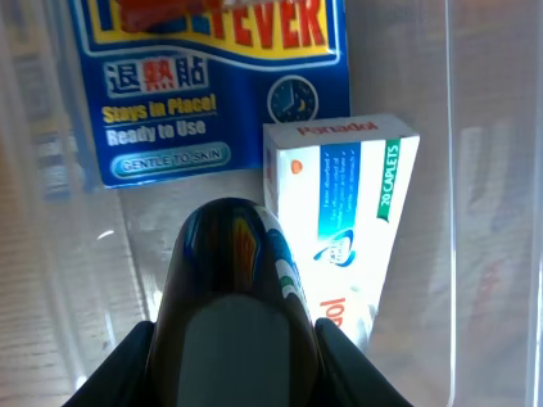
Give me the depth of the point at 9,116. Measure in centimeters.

16

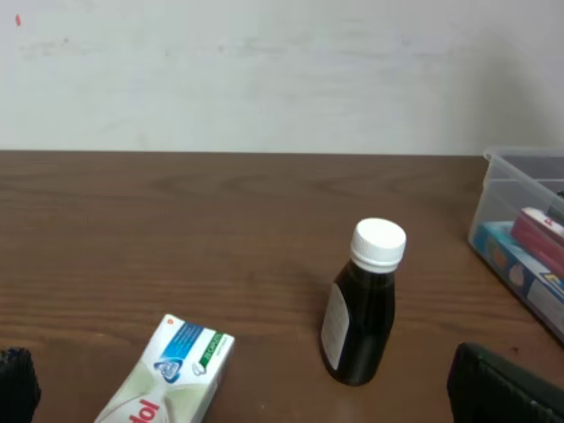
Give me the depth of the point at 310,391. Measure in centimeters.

30

